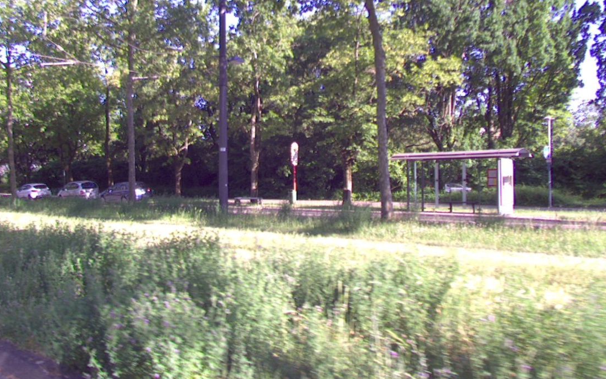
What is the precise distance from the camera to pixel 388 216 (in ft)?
53.5

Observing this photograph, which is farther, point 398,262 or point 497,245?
point 497,245

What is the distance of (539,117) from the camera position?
32139mm

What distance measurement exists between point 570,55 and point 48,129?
124 ft

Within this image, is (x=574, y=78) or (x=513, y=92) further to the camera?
(x=513, y=92)

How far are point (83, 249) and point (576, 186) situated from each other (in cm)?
3172

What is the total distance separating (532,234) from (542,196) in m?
18.4

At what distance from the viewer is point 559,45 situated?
103ft

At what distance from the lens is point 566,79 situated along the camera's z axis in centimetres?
3256

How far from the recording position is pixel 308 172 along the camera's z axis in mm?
39764

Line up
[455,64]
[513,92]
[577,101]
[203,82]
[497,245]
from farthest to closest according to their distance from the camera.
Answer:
[577,101]
[203,82]
[513,92]
[455,64]
[497,245]

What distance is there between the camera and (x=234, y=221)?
18.0 metres

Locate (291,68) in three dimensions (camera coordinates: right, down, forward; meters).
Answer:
(-0.87, -8.58, 40.33)

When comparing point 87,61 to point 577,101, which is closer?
point 87,61

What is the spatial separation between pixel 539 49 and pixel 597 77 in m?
3.71

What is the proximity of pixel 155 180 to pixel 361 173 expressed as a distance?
910 inches

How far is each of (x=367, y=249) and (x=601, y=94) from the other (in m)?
26.9

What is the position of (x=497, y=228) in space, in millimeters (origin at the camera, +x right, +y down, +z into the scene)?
(4813, 917, 13945)

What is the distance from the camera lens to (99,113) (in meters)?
40.8

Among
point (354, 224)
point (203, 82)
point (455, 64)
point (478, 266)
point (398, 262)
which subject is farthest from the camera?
point (203, 82)

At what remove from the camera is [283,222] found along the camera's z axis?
662 inches

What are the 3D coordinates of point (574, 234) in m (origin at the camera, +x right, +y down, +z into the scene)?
(5.60, 0.89, 11.69)

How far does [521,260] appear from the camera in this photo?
28.4ft
